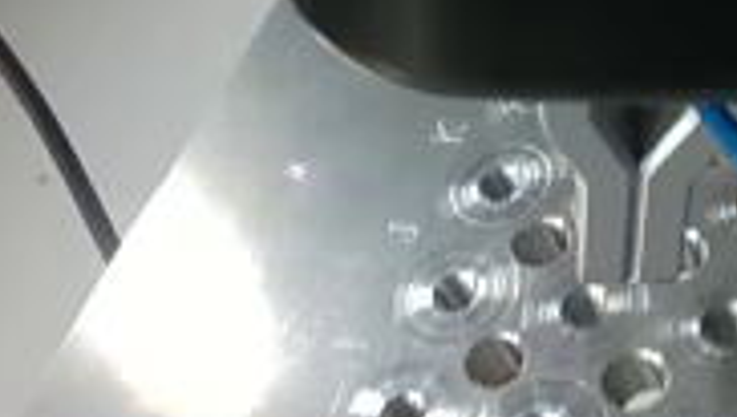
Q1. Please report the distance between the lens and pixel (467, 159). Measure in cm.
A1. 19.1 cm

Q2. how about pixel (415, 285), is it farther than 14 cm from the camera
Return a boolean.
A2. True

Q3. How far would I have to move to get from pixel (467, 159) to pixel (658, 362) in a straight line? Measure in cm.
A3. 5.0 cm

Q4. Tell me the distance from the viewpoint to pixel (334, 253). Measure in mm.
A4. 189 mm

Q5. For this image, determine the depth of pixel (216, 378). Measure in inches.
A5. 7.2 in

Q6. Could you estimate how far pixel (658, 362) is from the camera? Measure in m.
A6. 0.155 m

